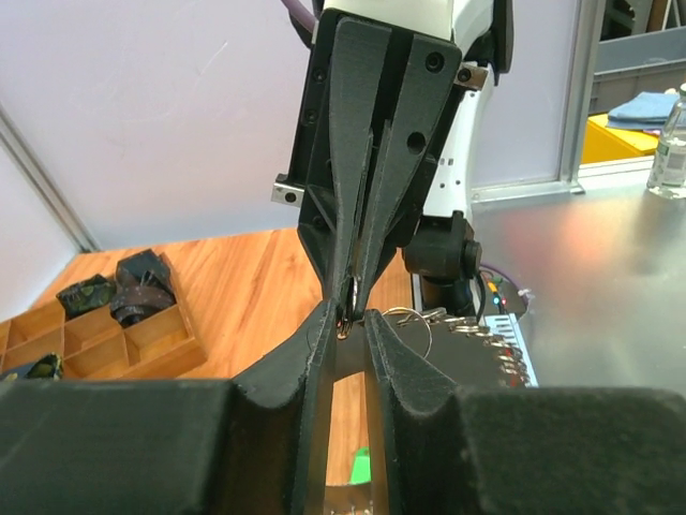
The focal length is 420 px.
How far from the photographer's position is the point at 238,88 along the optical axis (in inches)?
28.19

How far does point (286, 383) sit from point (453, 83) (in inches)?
5.70

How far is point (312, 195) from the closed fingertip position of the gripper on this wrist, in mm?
72

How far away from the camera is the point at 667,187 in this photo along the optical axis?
0.664 m

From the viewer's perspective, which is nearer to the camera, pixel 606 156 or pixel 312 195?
pixel 312 195

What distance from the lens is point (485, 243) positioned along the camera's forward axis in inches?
26.60

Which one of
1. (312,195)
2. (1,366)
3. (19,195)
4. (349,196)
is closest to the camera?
(349,196)

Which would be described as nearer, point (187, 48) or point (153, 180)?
point (187, 48)

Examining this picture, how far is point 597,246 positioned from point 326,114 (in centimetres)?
58.3

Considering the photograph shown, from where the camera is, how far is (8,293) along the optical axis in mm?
762

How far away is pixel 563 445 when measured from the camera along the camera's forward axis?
0.104ft

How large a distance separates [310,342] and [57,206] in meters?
0.984

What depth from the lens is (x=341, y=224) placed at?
0.523 feet

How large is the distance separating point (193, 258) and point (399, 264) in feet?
1.311

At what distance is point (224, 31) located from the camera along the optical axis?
0.662m

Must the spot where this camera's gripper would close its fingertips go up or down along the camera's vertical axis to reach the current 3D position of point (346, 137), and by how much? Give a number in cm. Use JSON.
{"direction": "up", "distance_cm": 6.8}

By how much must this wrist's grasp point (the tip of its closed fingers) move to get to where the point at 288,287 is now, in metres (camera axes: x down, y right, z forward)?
(0.023, -0.098, 0.532)

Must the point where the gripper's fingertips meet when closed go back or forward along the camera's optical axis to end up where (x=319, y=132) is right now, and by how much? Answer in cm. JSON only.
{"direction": "forward", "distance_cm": 4.1}

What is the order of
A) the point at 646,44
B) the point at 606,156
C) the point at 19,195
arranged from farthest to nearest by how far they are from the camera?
the point at 646,44 > the point at 606,156 > the point at 19,195

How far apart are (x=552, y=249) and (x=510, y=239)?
0.065 metres

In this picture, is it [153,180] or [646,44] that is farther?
[646,44]

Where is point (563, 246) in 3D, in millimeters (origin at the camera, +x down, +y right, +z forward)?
(-23, 327, 637)

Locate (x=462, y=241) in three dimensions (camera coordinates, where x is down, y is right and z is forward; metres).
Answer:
(-0.022, 0.128, 0.476)

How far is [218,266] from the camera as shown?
0.763 m

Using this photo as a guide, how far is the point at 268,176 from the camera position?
32.10 inches

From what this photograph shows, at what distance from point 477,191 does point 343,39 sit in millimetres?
673

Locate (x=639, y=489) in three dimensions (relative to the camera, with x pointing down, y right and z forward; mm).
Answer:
(16, 21, 30)
